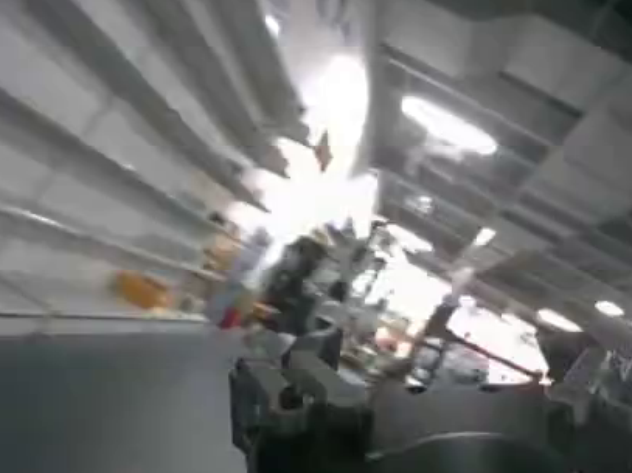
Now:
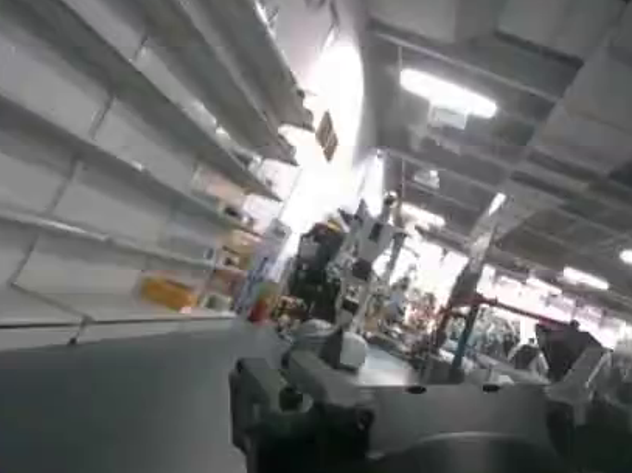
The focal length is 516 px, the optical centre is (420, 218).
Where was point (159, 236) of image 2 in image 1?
[139, 235]
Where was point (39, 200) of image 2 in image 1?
[22, 191]
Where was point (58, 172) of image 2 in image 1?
[45, 165]
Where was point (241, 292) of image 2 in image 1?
[215, 297]
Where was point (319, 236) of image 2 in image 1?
[302, 248]
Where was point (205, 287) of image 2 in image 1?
[180, 288]
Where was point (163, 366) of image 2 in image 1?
[123, 370]
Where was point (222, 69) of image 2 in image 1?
[227, 81]
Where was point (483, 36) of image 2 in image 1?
[490, 76]
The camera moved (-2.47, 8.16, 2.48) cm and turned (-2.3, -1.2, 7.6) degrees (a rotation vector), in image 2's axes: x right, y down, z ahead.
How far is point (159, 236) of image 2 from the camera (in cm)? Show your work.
Match in image 1: (139, 235)
Lens distortion: small
Without the rotation = (139, 235) rotated by (2.3, 1.2, -7.6) degrees = (157, 250)
Disparity in y = 250 - 236 = 14 px
Pixels from centre = 250 - 218 = 32 px
Depth = (focal length * move down - pixels from centre * move ahead) / disparity = (516 * 8.16 - 32 * 2.48) / 14 = (4210.56 - 79.36) / 14 = 4131.2 / 14 = 295.1 cm
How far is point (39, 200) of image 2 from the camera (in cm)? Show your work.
Match in image 1: (22, 191)
Lens distortion: too large to triangulate
Estimated depth: about 196.5 cm
